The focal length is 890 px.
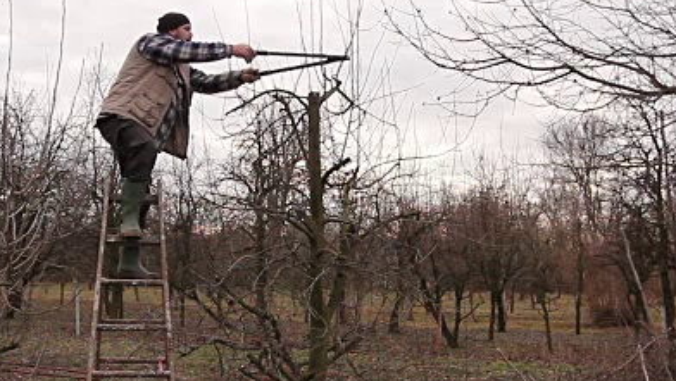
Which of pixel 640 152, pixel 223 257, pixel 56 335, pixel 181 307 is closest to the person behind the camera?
pixel 181 307

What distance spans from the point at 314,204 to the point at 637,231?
1298 centimetres

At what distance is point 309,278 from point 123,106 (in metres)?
1.69

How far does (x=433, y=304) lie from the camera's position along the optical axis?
25.1ft

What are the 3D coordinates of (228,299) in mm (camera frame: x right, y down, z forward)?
(-743, 737, 6000)

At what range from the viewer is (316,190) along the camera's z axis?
6013 millimetres

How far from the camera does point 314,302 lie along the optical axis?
6043 mm

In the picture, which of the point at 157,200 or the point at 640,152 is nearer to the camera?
the point at 157,200

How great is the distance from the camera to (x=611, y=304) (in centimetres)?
2712

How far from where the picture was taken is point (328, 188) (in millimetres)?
6843

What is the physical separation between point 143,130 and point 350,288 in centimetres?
207

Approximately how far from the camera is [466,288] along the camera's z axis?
2325cm

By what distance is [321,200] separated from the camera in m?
5.99

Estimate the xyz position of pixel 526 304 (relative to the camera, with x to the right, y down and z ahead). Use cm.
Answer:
(896, 542, 4287)

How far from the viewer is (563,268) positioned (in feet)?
89.3

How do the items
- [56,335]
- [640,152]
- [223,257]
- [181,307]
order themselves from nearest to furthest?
[181,307] → [223,257] → [640,152] → [56,335]

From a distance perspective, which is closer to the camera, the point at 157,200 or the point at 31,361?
the point at 157,200

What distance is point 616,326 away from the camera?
2607 cm

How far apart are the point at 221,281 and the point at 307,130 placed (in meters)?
1.60

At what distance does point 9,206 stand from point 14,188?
1.59 feet

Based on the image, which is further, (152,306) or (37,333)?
(37,333)

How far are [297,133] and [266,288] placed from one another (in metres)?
1.08

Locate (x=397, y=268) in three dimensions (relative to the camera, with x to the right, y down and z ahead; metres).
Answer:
(0.42, 0.55, 6.36)
